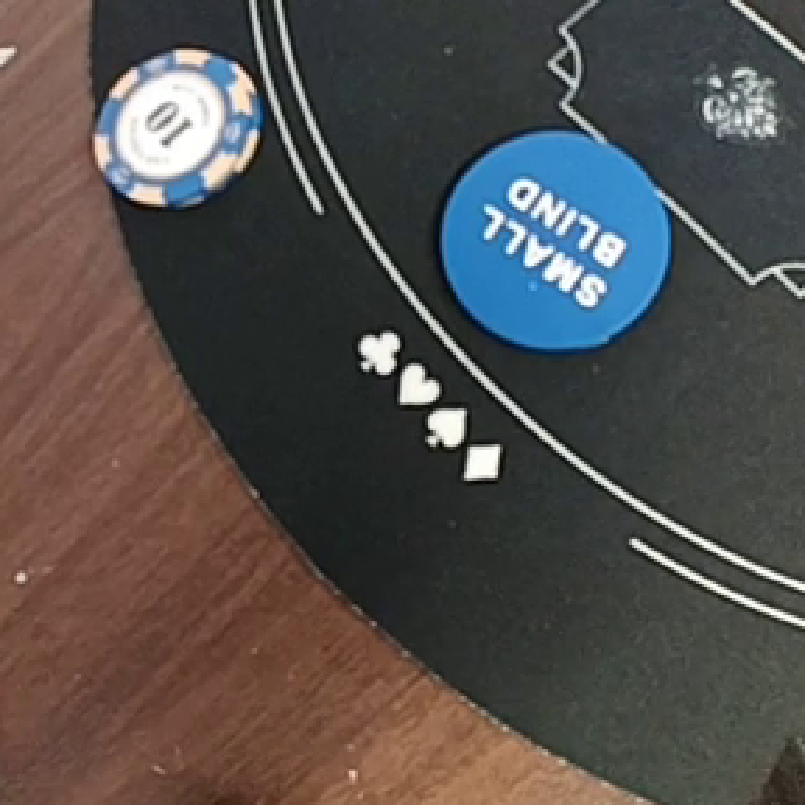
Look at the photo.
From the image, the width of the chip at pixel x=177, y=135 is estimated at 4.1 cm.
